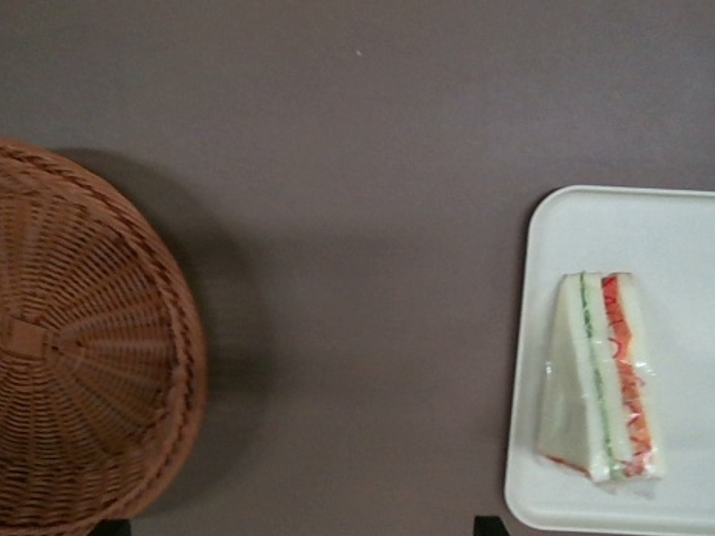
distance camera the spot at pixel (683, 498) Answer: Around 43.9 cm.
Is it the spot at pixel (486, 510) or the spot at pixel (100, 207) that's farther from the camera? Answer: The spot at pixel (486, 510), I'd say.
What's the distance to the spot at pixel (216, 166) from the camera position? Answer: Roughly 43.6 cm from the viewpoint.
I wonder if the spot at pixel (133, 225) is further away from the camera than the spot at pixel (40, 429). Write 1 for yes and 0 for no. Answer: 0
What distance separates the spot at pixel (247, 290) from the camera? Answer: About 44.9 cm.
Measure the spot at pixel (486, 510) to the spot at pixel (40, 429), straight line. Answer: That's roughly 35.6 cm.
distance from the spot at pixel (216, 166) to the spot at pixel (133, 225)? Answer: 7.7 cm or so.
